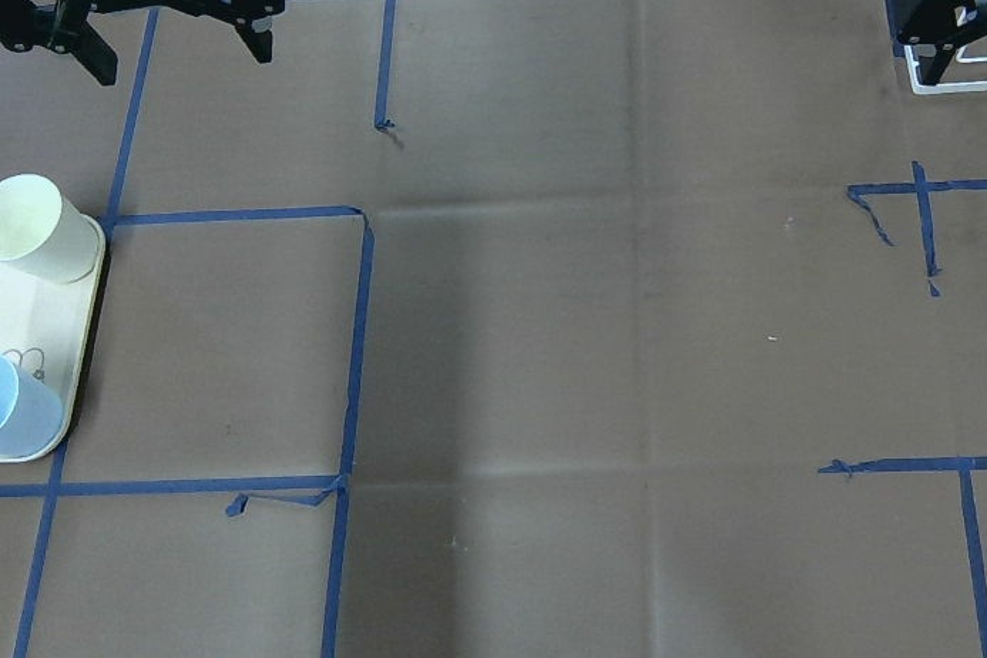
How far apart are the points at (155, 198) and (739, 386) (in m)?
0.55
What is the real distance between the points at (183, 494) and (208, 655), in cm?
12.5
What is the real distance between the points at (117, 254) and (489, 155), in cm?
34.4
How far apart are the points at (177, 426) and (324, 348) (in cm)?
13.3
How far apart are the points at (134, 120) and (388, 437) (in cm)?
41.1
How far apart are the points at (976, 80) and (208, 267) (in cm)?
71.2
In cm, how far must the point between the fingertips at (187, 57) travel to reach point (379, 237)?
32.3
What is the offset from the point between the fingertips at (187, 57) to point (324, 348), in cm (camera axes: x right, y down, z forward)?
0.3, 20.5, 26.0
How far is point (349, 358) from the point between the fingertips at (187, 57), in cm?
33.2
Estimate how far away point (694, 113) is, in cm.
91.4
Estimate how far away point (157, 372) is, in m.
0.84
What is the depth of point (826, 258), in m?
0.85
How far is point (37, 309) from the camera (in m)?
0.87
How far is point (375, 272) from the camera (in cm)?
86.9
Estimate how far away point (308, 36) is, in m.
0.98
